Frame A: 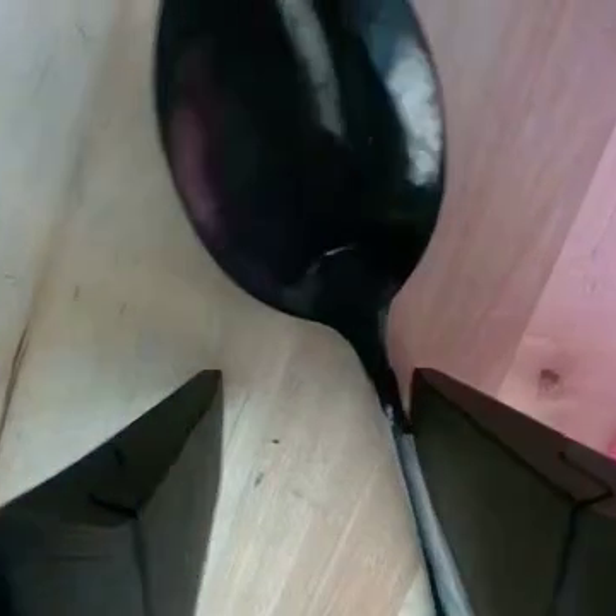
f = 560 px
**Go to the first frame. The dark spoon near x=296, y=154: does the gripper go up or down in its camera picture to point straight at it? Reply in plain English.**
Looks like up.

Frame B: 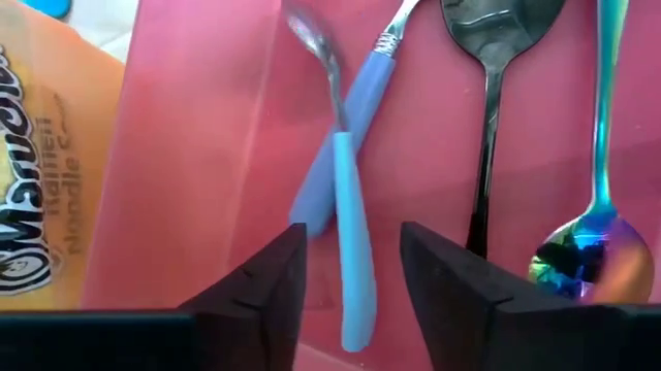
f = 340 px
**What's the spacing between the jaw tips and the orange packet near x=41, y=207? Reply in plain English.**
Close to 4.4 inches.

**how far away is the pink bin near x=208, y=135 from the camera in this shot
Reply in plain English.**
Maybe 7.3 inches.

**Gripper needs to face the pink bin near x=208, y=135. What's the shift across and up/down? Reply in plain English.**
Adjust 3.1 inches to the left and 0.6 inches up.

